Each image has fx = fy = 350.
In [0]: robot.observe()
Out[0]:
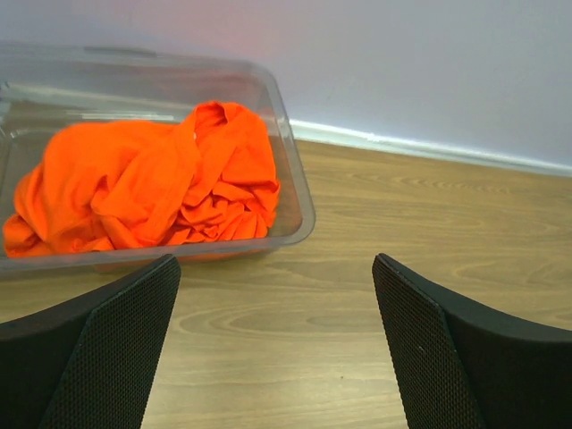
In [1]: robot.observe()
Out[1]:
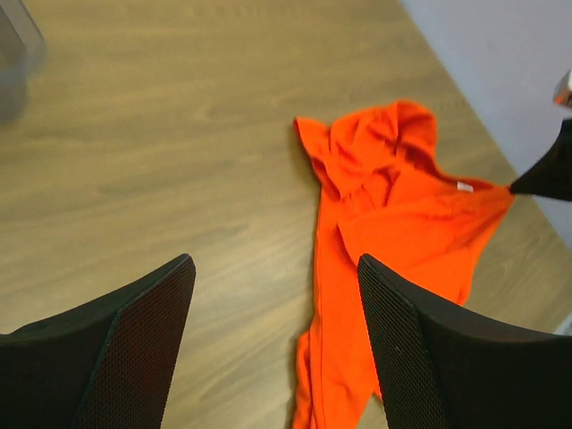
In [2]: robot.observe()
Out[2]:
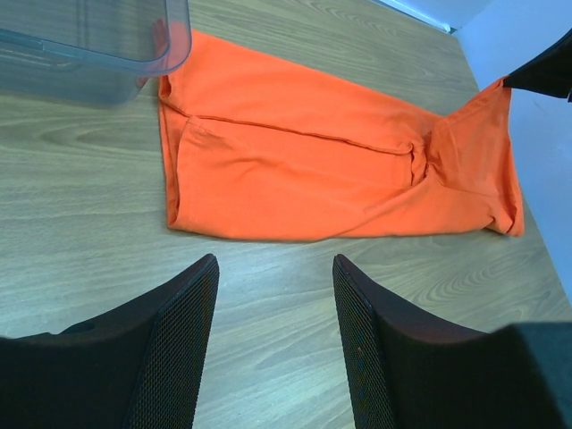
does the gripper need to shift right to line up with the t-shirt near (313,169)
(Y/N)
Y

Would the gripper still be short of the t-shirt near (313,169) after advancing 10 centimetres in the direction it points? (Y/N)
Y

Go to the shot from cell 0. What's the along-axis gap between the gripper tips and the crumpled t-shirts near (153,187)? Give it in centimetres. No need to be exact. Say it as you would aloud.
nineteen centimetres

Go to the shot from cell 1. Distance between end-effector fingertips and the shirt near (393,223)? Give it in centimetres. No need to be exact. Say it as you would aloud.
thirty-five centimetres

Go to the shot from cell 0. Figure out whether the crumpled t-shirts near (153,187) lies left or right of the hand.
left

